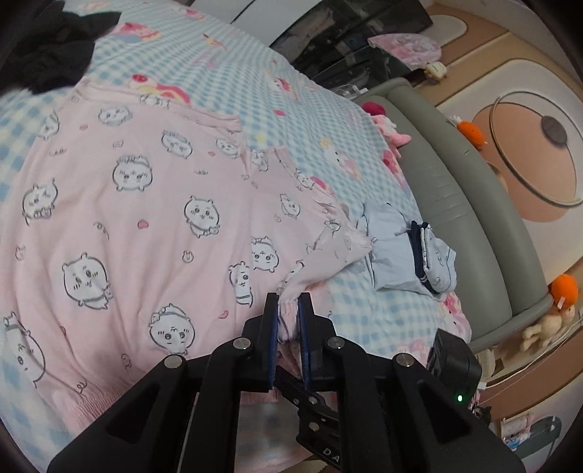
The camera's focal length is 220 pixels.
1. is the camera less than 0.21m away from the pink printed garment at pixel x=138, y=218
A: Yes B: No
A
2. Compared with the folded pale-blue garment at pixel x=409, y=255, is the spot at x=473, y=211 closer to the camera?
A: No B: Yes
A
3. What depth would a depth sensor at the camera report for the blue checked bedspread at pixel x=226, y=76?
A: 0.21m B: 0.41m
B
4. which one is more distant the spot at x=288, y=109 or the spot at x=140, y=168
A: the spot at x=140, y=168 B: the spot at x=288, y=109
B
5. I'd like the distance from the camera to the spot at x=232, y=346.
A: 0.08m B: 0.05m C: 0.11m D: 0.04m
A
